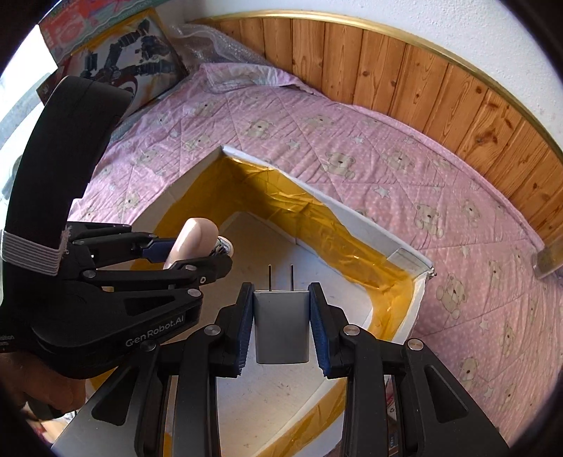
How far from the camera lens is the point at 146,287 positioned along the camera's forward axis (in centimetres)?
8.9

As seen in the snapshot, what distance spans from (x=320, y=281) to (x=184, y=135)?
40.9cm

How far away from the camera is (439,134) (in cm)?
34.3

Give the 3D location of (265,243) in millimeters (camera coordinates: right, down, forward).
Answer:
(-17, 13, 280)

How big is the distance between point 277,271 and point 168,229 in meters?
0.137

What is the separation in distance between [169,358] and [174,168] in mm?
381

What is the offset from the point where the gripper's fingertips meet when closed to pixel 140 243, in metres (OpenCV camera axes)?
(-0.099, -0.029, 0.002)

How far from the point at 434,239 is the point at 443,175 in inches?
6.62

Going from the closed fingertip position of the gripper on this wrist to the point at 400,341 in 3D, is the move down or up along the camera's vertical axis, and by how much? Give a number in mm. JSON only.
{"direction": "down", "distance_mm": 34}

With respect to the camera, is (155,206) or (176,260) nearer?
(176,260)

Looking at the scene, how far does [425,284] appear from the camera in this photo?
0.127 m

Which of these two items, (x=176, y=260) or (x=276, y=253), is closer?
(x=176, y=260)

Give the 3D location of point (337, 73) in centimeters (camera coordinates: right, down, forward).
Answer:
(13.9, -37.9, 40.0)

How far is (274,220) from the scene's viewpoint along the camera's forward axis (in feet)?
0.846

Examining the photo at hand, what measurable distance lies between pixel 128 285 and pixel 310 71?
58.4 cm

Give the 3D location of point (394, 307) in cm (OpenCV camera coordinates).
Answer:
(10.6, 6.8, 17.0)

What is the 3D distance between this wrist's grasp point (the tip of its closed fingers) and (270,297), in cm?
2.2

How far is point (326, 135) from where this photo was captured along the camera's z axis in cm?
38.6

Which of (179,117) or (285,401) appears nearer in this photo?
(285,401)

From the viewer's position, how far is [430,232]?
0.279 m

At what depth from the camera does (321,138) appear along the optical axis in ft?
1.253

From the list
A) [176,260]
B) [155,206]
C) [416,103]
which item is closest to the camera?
[176,260]

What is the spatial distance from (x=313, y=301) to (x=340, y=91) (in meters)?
0.524

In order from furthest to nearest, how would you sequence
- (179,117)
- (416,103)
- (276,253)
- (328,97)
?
1. (328,97)
2. (179,117)
3. (416,103)
4. (276,253)

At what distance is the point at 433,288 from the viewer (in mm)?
238

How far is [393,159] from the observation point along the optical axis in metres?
0.354

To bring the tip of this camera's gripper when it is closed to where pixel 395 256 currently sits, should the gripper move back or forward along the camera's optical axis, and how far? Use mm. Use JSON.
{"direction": "forward", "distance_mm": 26}
